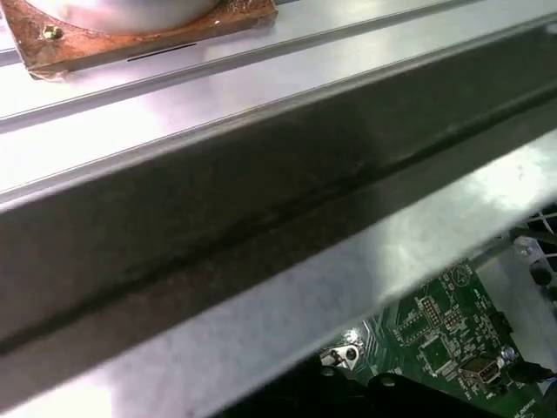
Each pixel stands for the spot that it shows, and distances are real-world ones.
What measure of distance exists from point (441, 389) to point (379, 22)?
0.25 m

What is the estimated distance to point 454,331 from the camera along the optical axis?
0.20 m

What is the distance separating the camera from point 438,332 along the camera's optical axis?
0.632 ft

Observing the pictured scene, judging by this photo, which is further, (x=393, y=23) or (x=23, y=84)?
(x=393, y=23)

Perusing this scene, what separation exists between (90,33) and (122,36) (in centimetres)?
1.7

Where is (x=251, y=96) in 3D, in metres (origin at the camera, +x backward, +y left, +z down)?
(-0.219, 0.016, -0.074)

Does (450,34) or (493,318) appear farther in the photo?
(450,34)

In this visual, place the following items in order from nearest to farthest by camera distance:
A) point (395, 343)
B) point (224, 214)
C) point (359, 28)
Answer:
point (224, 214), point (395, 343), point (359, 28)

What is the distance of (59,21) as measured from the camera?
194 mm

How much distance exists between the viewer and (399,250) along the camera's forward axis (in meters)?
0.03

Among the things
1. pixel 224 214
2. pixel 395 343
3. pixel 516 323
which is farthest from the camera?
pixel 516 323

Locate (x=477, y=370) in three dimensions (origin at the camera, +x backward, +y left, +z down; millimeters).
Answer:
(-183, -107, 84)

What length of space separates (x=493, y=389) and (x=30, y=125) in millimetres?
295

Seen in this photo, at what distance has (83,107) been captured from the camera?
19.4 centimetres

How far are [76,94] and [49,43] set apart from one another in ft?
0.10

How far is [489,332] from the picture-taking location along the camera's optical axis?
0.20 metres

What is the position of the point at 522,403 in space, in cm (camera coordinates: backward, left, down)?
(-19.5, -14.0, 10.9)

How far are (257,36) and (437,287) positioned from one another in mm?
198

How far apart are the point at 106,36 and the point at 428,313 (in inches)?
9.61

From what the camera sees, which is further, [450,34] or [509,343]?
[450,34]

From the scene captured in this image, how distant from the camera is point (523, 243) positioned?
0.776 feet

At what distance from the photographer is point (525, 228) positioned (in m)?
0.23

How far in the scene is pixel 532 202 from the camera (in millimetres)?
35
